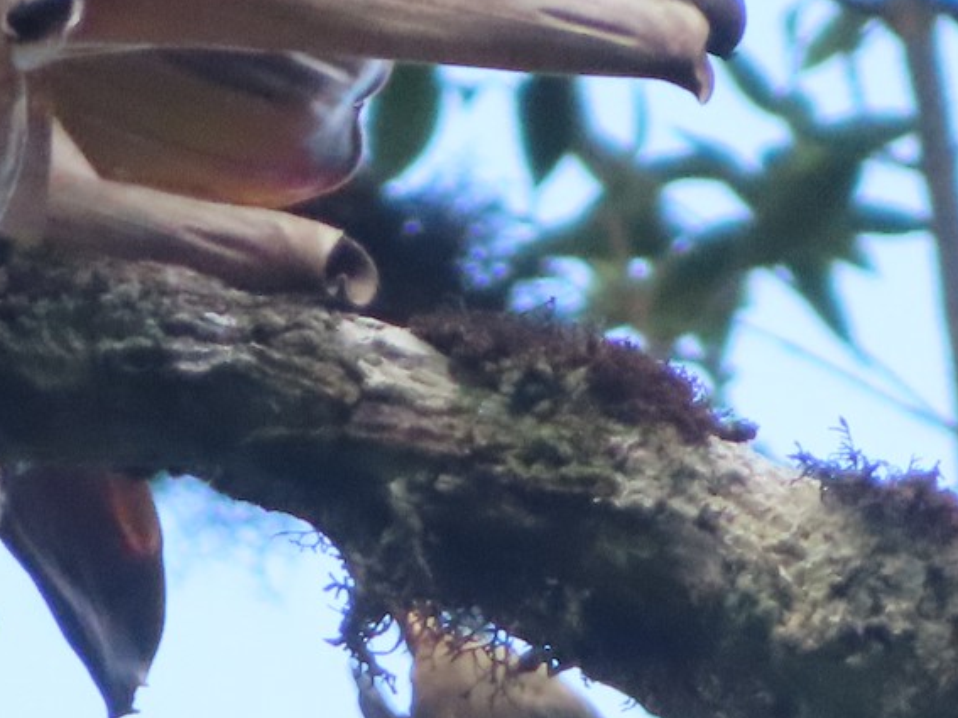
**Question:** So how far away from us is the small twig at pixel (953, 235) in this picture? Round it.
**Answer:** 87 centimeters

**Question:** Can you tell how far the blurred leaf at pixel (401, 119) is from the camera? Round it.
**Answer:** 87 centimeters

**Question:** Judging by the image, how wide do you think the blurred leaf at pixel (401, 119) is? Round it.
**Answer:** 2 centimeters

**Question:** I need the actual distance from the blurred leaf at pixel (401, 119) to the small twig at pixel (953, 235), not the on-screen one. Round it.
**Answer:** 17 centimeters

